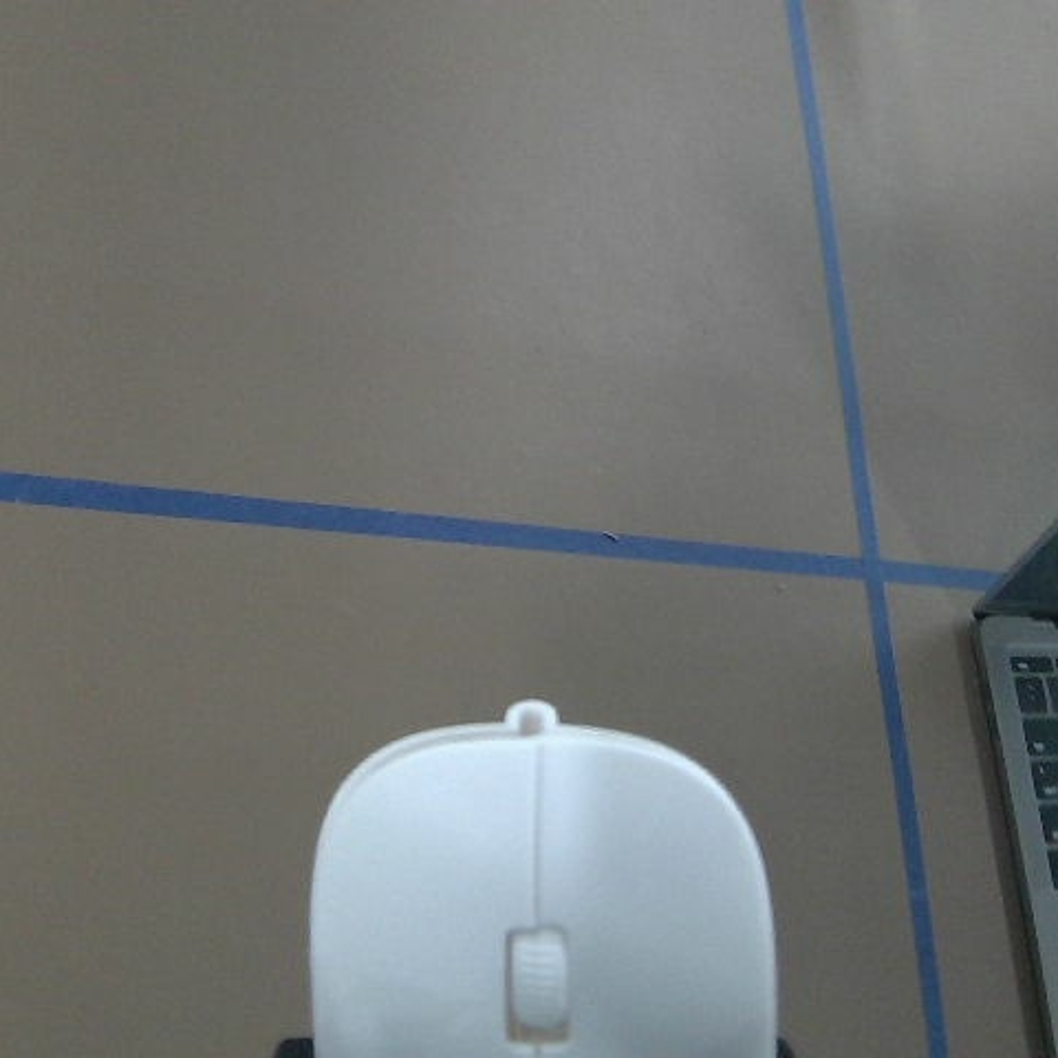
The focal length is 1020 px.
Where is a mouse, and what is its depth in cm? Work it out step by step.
Position in the image: (536, 887)
Edges: (314, 878), (765, 878)
Size in pixels = 765 - 314 = 451 px
Real size ≈ 6.2 cm
Distance from the camera = focal length × real size / size in pixels = 1020 × 6.2 / 451 = 14.0 cm
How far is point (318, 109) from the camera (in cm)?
42.3
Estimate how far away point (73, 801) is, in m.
0.324
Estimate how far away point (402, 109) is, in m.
0.438
